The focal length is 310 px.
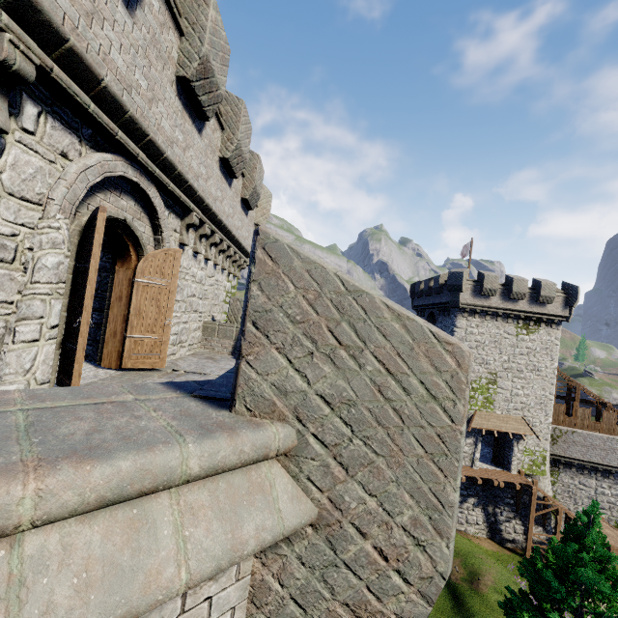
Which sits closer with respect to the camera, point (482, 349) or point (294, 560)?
point (294, 560)

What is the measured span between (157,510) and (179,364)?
24.3 ft

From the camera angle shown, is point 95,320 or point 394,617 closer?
point 394,617

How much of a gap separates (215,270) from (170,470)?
425 inches

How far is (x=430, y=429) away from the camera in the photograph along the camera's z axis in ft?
5.20

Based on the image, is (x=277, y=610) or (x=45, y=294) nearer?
(x=277, y=610)

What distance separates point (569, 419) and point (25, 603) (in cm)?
4017

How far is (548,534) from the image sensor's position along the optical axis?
2703 cm

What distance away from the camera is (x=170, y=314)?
22.2ft

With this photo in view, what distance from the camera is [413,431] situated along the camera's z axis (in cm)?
158

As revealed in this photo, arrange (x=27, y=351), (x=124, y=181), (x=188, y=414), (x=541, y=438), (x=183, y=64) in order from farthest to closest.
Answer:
(x=541, y=438)
(x=183, y=64)
(x=124, y=181)
(x=27, y=351)
(x=188, y=414)

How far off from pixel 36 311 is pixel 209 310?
7.40 m

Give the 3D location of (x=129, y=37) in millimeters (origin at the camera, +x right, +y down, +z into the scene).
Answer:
(-2654, -4027, 4578)

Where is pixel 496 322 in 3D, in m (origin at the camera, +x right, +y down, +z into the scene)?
(16.97, 1.18, 27.92)

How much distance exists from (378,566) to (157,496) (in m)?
1.16

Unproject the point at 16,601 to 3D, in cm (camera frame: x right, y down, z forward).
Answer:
(-78, 78, 83)

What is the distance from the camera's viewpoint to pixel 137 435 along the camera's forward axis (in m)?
1.20

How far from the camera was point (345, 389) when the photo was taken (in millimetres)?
1588

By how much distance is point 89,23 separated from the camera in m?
3.82

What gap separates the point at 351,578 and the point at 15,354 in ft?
14.1

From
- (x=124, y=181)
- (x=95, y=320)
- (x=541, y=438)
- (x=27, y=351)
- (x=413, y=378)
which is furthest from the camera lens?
(x=541, y=438)

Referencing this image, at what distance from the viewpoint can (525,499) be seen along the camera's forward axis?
27297 millimetres

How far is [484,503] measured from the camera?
2756 cm
